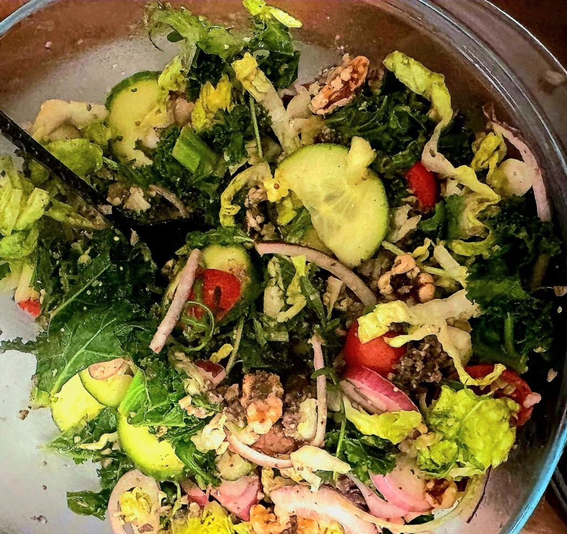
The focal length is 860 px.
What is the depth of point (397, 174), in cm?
30.7
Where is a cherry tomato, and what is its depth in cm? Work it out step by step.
Pixel: (511, 385)
Endpoints: (469, 365), (531, 410)
Size in pixels = √((531 - 469)² + (410 - 365)²) = 77 px
True size ≈ 2.6 cm
Distance from the camera = focal length × true size / size in pixels = 860 × 2.6 / 77 = 29.0 cm
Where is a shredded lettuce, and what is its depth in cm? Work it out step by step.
Pixel: (436, 158)
Endpoints: (401, 52), (484, 247)
Size in pixels = √((484 - 401)² + (247 - 52)²) = 212 px
True size ≈ 7.3 cm
Distance from the camera = focal length × true size / size in pixels = 860 × 7.3 / 212 = 29.6 cm
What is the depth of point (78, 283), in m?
0.308
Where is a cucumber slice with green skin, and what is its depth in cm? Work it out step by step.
Pixel: (338, 200)
Endpoints: (299, 150), (376, 250)
Size in pixels = √((376 - 299)² + (250 - 150)²) = 126 px
True size ≈ 4.4 cm
Distance from the camera = focal length × true size / size in pixels = 860 × 4.4 / 126 = 30.0 cm
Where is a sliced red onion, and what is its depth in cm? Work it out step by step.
Pixel: (323, 263)
Endpoints: (256, 243), (377, 301)
Size in pixels = √((377 - 256)² + (301 - 243)²) = 134 px
True size ≈ 4.8 cm
Distance from the camera = focal length × true size / size in pixels = 860 × 4.8 / 134 = 30.8 cm
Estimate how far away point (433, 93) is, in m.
0.299
